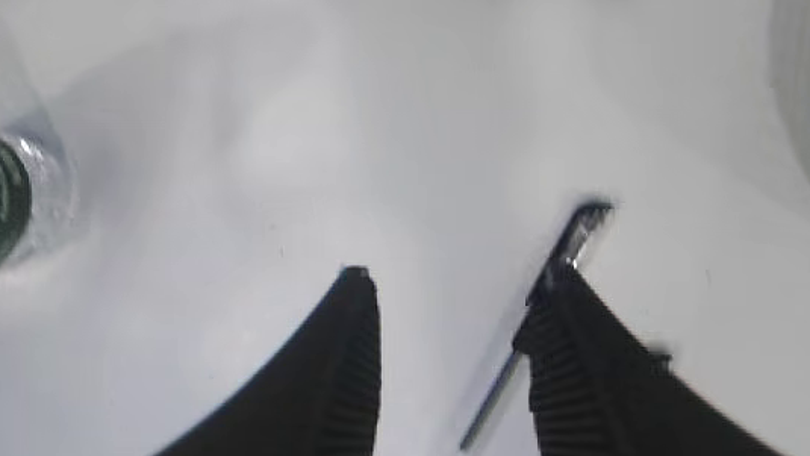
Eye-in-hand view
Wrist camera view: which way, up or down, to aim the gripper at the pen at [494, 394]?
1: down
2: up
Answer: 1: down
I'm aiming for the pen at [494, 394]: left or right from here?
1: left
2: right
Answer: 2: right
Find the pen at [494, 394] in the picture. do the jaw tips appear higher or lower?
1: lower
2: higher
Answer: 2: higher
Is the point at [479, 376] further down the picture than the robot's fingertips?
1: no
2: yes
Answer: 2: yes
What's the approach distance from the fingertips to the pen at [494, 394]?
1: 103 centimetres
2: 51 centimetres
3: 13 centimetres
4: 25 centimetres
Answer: 3: 13 centimetres
